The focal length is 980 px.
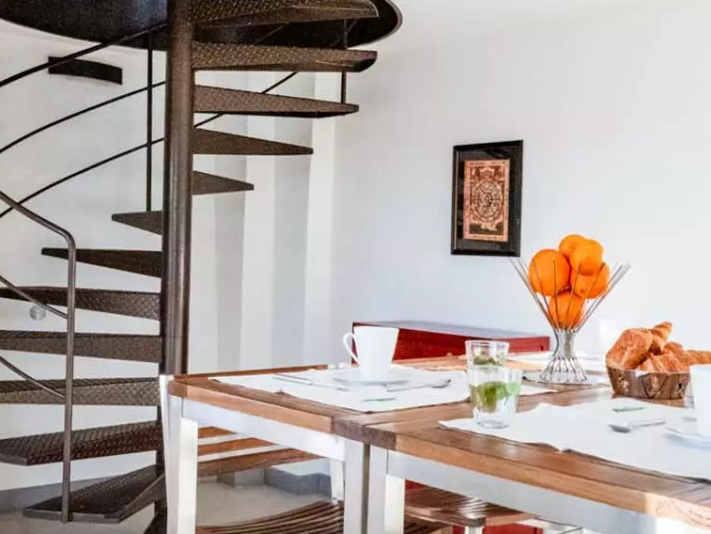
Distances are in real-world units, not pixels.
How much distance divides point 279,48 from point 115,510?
196cm

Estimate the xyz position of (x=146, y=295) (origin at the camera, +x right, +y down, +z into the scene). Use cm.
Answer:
(-85, 12, 407)

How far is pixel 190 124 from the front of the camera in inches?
156

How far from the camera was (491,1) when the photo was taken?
4.10 meters

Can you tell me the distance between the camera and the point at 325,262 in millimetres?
5514

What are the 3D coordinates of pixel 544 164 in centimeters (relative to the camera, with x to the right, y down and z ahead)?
(86, -46, 443)

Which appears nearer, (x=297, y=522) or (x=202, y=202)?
(x=297, y=522)

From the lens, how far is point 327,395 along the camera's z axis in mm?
1793

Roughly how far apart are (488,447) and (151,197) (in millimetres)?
4019

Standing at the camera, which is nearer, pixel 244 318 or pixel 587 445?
pixel 587 445

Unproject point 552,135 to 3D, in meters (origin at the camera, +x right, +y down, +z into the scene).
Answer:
(0.89, -0.59, 4.40)

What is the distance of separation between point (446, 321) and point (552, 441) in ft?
11.0

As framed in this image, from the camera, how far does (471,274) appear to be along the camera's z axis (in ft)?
15.5

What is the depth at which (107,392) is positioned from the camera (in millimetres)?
3952

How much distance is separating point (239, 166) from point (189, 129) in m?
1.82

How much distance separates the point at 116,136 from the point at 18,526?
2027mm

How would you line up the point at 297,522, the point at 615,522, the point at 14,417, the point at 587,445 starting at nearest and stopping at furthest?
1. the point at 615,522
2. the point at 587,445
3. the point at 297,522
4. the point at 14,417

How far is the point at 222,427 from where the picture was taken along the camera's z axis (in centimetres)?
181

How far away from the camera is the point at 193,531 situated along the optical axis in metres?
1.93

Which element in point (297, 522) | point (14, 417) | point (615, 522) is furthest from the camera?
point (14, 417)

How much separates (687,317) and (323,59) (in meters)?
1.83

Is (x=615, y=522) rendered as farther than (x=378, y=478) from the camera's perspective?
No

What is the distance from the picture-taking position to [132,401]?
406 cm
